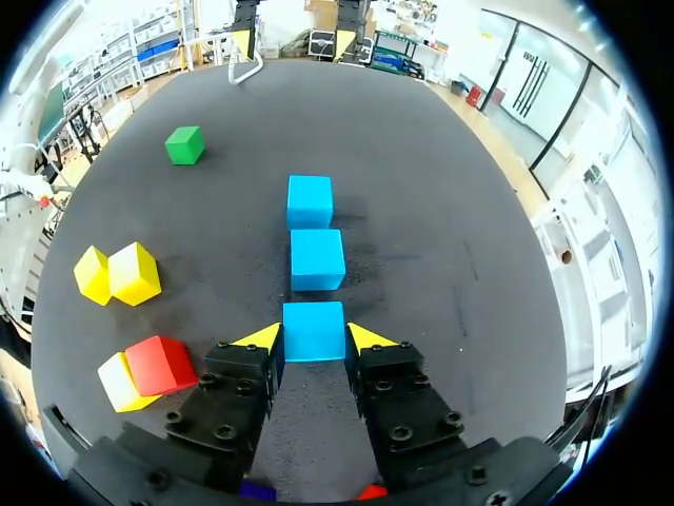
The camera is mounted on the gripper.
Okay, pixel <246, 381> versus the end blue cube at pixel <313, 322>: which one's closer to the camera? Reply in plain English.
I'd say pixel <246, 381>.
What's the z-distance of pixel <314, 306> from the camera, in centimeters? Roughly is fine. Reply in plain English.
Looks like 12 centimetres.
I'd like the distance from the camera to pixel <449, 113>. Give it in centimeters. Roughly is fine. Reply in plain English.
34 centimetres from the camera.
